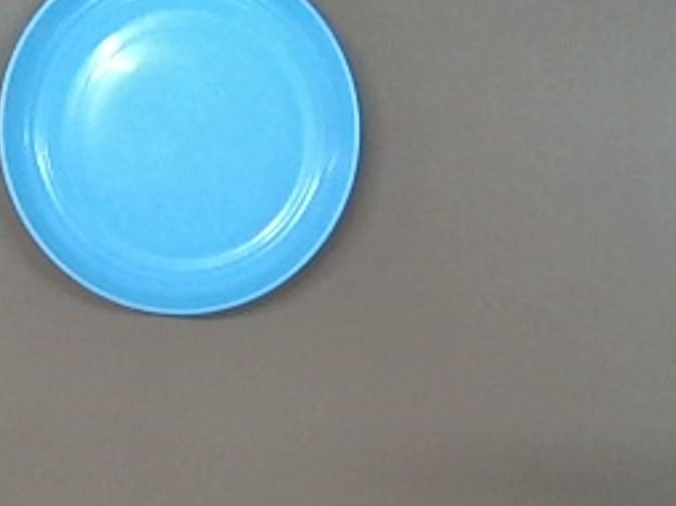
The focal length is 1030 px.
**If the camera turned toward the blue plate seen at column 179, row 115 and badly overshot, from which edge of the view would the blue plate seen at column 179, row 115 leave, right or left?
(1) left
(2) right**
(2)

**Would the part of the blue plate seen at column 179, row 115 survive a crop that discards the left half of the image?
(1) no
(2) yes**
(1)

